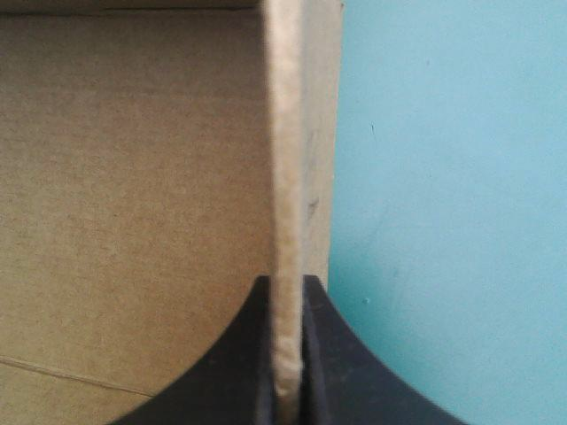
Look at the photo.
> I want to know how far point x=457, y=153 is from the camera.
approximately 41.0 cm
> How far would I have to move to get from point x=390, y=406 to point x=380, y=196 in a straight line?
approximately 36.5 cm
> Please compare point x=382, y=82 and point x=390, y=406 and say which is nearer to the camera.
point x=390, y=406
> Camera-wise, point x=564, y=310 or point x=380, y=196, which is closer?
point x=564, y=310
> Is the separation between point x=512, y=23 and the camera under 20 cm?
no
